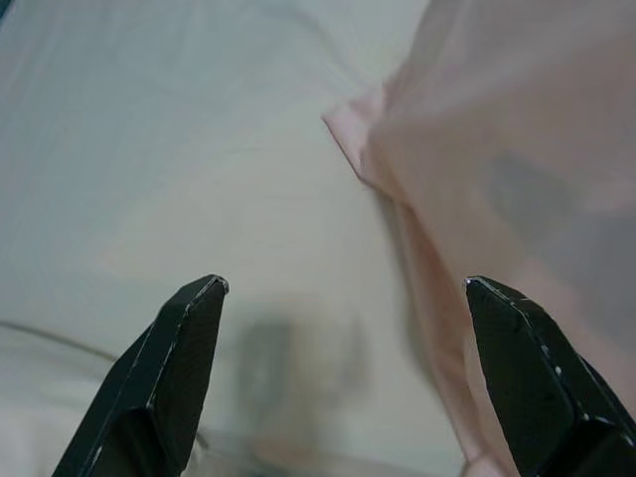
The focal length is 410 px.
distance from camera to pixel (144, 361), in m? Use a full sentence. The z-distance from the camera to pixel (144, 361) is 0.074 meters.
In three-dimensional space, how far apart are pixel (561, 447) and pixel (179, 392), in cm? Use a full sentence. Between pixel (561, 447) and pixel (179, 392), the distance is 7.0 centimeters.
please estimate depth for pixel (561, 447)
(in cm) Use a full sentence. The distance from the camera to pixel (561, 447) is 7.0 centimeters.
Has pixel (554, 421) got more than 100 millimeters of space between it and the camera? no
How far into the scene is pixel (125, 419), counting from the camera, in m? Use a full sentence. The estimated depth of pixel (125, 419) from the camera is 0.066 meters.
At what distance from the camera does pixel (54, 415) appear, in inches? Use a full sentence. The camera is separated from pixel (54, 415) by 9.0 inches.
